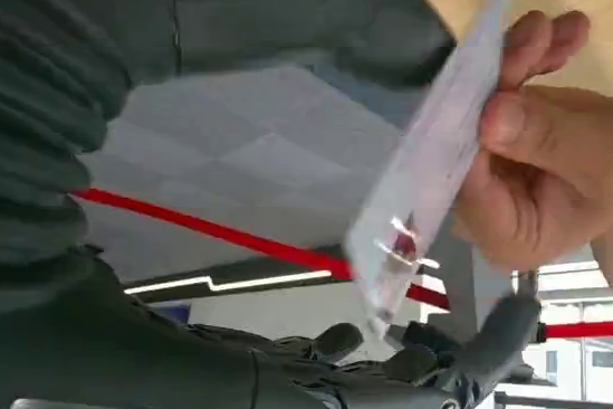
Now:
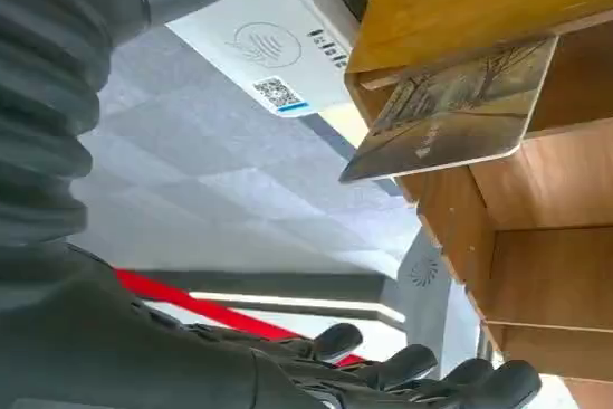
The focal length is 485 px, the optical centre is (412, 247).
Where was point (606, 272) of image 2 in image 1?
out of view
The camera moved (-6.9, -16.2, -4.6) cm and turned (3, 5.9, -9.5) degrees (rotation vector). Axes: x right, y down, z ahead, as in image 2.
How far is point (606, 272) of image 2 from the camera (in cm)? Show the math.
Match in image 1: out of view, so can't triangulate
Estimated depth ≈ 22.3 cm
